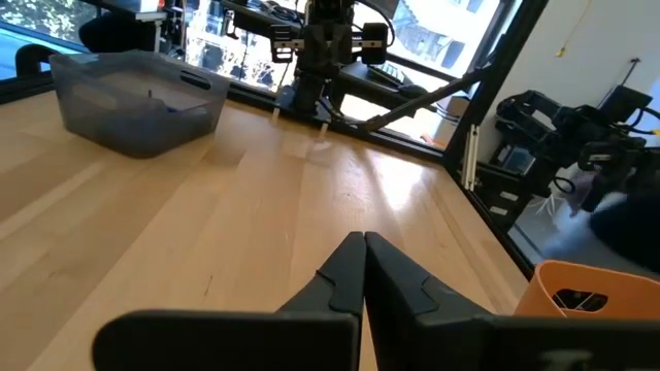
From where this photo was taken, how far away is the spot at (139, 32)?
2.023 m from the camera.
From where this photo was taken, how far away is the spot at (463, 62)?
3.555 m from the camera.
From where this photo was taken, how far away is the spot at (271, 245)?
0.357 m from the camera.
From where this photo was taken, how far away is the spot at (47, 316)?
0.220 m from the camera.
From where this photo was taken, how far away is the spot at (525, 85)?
3.148 m from the camera.
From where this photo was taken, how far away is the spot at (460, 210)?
0.609 m from the camera.
